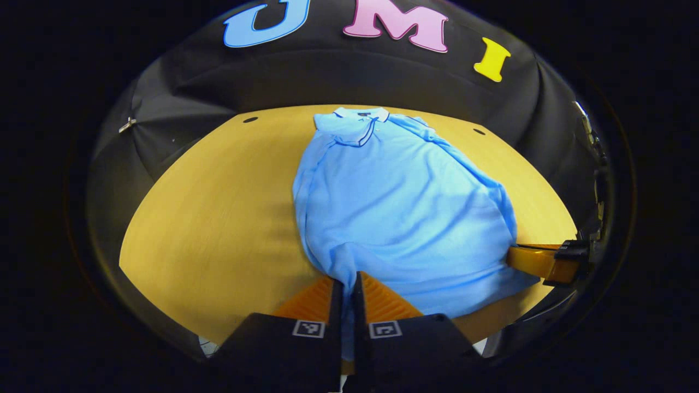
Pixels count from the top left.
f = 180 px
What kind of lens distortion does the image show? Strong fisheye distortion
Could you tell me how far apart the pale wooden desk near (207, 207) and the light blue polo shirt near (398, 202) really are? Tell me briefly. ~0.26 m
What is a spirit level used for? A spirit level is used to check whether a surface is perfectly horizontal or vertical.
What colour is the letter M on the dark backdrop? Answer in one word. Pink
How far is point (464, 243) from point (439, 252)? Tell me briefly. 0.04 m
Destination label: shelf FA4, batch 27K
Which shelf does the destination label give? The label gives shelf FA4.
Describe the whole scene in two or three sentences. A light blue collared shirt lies spread on a pale wooden table, with a gripper's two jaws reaching towards its near edge and another gripper at the right. Behind the table hangs a dark cloth backdrop with large colourful letters on it.
Depth reading at the pale wooden desk near (207, 207)? Tell me briefly. The pale wooden desk near (207, 207) sits about 0.19 m away.
